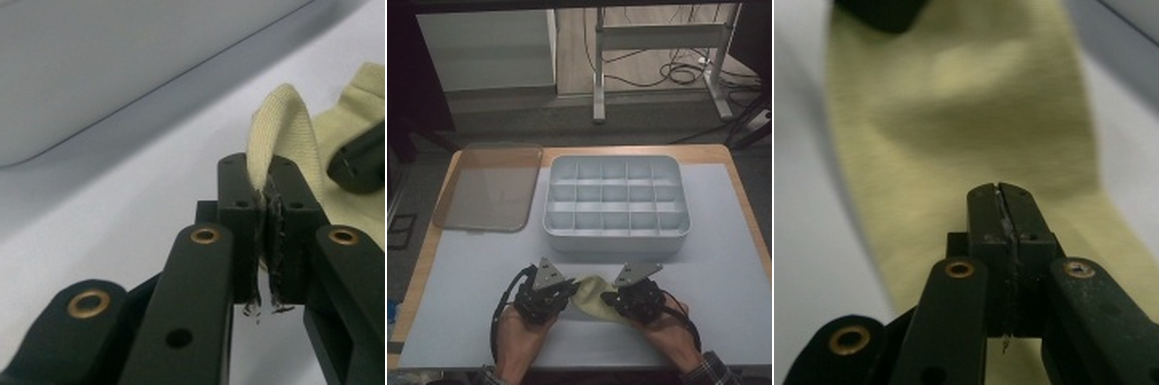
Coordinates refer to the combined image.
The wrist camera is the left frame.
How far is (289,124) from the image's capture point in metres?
0.121

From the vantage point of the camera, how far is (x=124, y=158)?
0.601 ft

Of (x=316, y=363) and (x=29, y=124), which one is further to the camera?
(x=29, y=124)

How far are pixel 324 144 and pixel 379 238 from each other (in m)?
0.056

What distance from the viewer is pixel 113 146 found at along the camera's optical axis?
0.187m

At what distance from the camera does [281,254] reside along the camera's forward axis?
0.266 ft

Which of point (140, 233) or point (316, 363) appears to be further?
point (140, 233)

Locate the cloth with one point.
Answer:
[292, 121]

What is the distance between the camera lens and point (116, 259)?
0.509 ft

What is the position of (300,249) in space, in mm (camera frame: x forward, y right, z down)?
(80, 26, 13)

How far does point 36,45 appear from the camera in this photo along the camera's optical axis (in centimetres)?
13.8

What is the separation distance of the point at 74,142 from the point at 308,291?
0.149m

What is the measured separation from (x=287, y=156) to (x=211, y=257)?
0.212 feet

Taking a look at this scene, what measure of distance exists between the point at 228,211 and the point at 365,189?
0.096 metres

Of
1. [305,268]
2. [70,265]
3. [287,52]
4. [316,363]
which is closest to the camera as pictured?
[305,268]

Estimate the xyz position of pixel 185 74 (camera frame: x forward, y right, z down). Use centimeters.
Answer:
(21.3, -0.4, -7.2)

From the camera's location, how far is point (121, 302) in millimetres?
62

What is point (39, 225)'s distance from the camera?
0.544 feet
